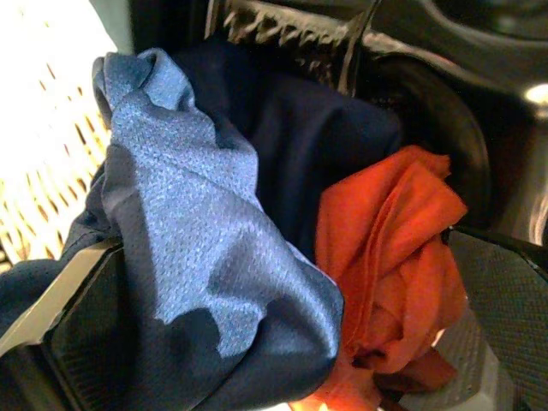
distance camera to the navy blue garment @ 196,223	3.1in
point 140,263 depth (from camera)	3.1in
point 63,337 depth (from camera)	2.5in
farther object (point 89,286 | point 287,300)	point 287,300
point 158,398 distance to camera	3.1in
viewer distance to point 503,348	3.2in
